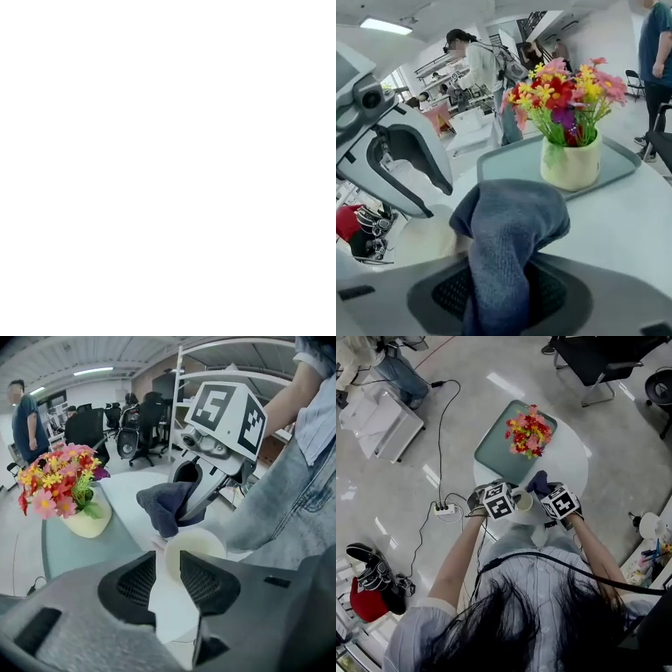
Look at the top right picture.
Prompt: Please identify which of the spot at pixel <608, 256> and the cloth near <509, 221> is nearest the camera.
Response: the cloth near <509, 221>

Prompt: Pick the nearer of the spot at pixel <500, 236> and the spot at pixel <557, 140>.
Response: the spot at pixel <500, 236>

Prompt: Measure the straight-line distance from the cloth near <509, 221> to the spot at pixel <379, 243>. Round it.
Response: 66 inches

